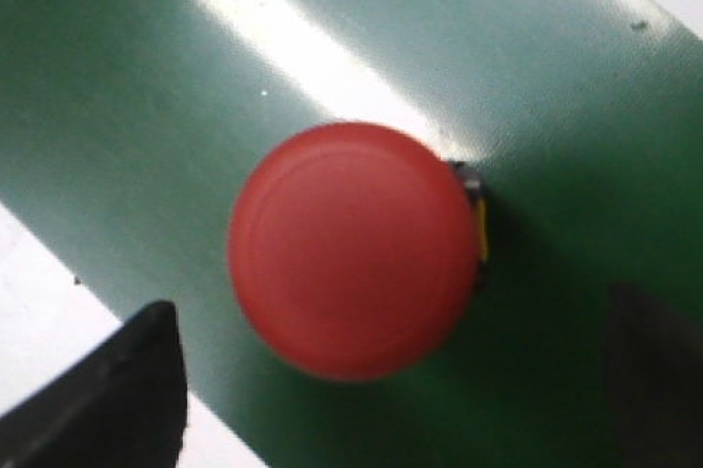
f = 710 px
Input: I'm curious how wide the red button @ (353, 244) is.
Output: Around 3.4cm.
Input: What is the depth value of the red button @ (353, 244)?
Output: Around 9.6cm.
